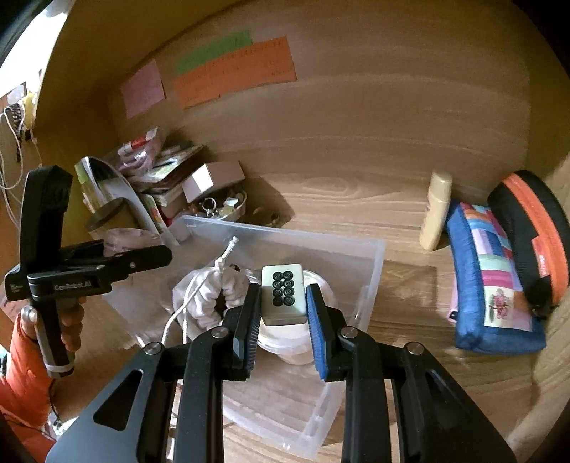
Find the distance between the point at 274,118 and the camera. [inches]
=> 10.5
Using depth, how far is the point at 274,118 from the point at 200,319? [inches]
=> 10.0
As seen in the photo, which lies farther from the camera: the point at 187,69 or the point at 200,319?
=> point at 187,69
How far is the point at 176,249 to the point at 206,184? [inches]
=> 3.9
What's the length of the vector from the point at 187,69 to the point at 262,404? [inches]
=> 17.3
